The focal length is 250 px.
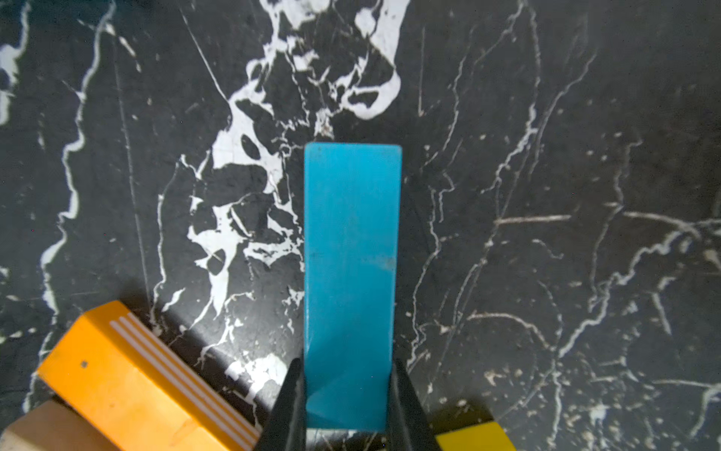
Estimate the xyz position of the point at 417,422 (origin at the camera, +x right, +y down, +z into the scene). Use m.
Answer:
(0.018, 0.047, 0.066)

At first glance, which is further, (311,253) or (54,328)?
(54,328)

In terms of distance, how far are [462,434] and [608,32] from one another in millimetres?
150

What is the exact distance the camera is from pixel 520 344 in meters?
0.100

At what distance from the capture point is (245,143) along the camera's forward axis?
93 mm

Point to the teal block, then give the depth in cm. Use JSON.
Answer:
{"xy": [352, 253], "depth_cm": 7.5}

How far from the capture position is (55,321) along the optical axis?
100 millimetres

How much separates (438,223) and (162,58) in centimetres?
11.5

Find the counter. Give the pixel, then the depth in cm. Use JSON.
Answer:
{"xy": [546, 155], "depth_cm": 9.4}

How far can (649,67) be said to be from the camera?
0.301ft

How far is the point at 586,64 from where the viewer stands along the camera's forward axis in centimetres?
9.2

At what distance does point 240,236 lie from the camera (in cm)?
9.6

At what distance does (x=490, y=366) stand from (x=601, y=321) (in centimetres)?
4.6

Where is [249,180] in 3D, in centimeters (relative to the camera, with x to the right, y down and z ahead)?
(-3.7, -1.7, 9.4)

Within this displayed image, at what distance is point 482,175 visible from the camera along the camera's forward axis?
0.310 ft

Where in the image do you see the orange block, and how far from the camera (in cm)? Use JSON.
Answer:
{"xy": [136, 383], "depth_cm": 8.7}

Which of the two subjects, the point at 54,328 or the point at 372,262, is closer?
the point at 372,262

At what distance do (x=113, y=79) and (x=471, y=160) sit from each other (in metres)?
0.134

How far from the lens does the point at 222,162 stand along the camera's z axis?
0.094m
